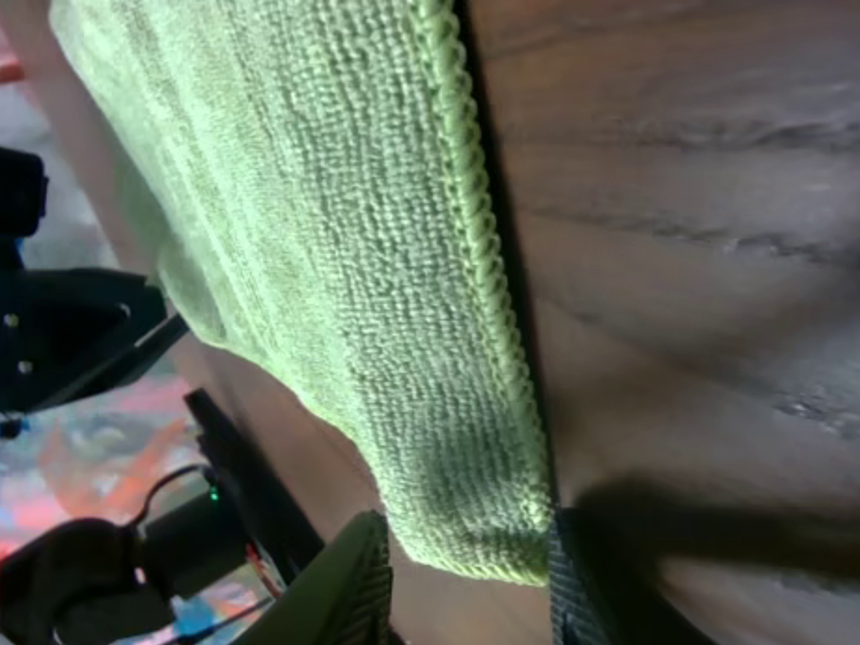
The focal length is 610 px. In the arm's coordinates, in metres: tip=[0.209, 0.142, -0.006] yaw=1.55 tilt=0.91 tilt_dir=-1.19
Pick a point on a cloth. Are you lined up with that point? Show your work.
Cloth: pixel (288, 105)
Spot straight below the gripper: (469, 551)
Gap right in the image ≈ -0.037 m
Gap up in the image ≈ 0.060 m
Image right, in the arm's axes = (cos(yaw), sin(yaw)) = (cos(1.55), sin(1.55)) = (0.021, 1.000)
Image up, in the arm's axes = (-sin(yaw), cos(yaw)) = (-1.000, 0.021)
Move = gap right × image right + gap up × image up = -0.037 × (0.021, 1.000) + 0.060 × (-1.000, 0.021) = (-0.061, -0.036) m
Target = tip + move = (0.209, 0.142) + (-0.061, -0.036) = (0.148, 0.106) m
Distance to move = √((-0.061)² + (-0.036)²) = 0.071 m
Lined up (within 0.02 m)? 0.071 ≥ 0.02, so no
